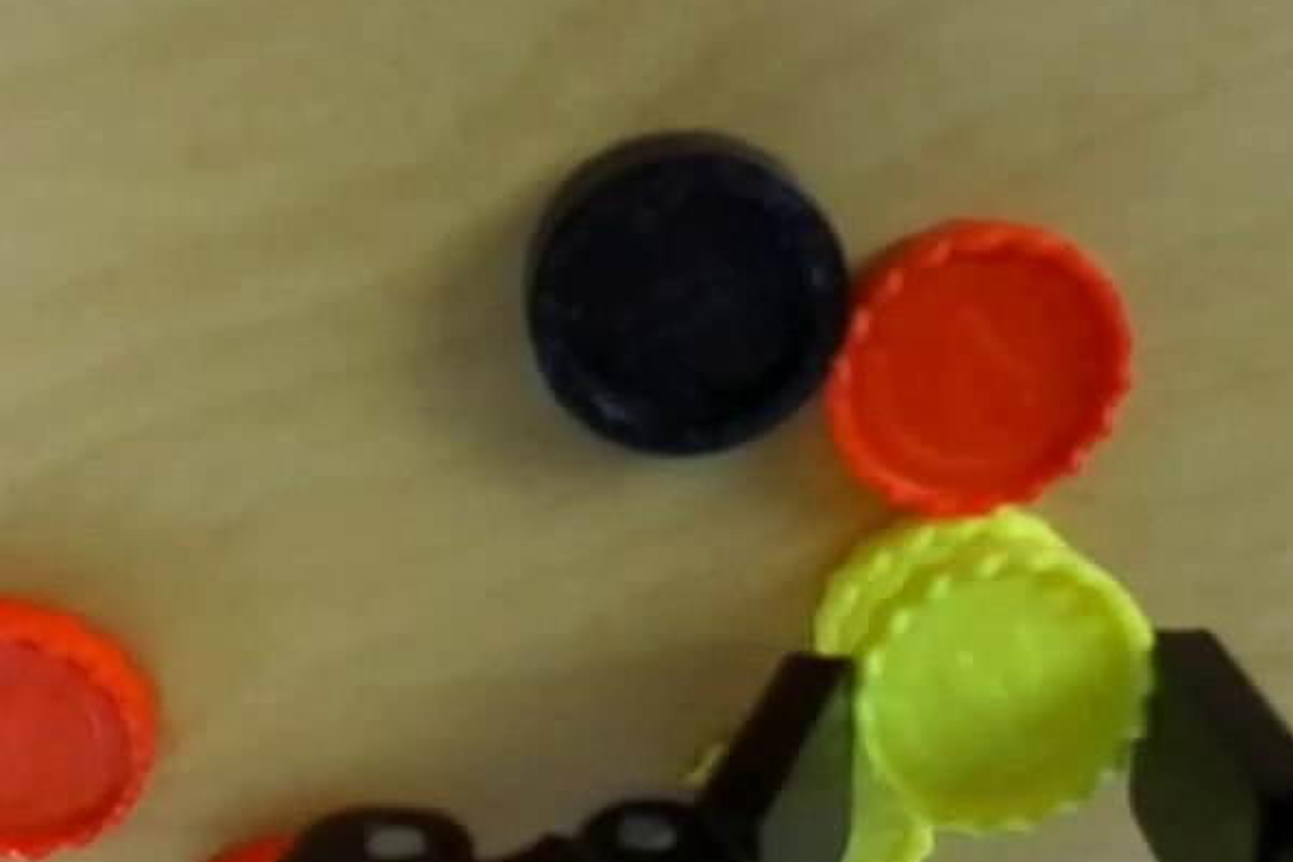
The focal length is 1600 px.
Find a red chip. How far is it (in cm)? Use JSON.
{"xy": [978, 368], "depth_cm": 16.8}
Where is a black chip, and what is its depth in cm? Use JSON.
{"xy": [688, 297], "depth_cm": 15.6}
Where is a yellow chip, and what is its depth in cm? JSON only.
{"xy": [1006, 708], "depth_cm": 17.4}
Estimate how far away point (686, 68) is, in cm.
15.0
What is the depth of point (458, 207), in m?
0.154
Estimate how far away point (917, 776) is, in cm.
17.5
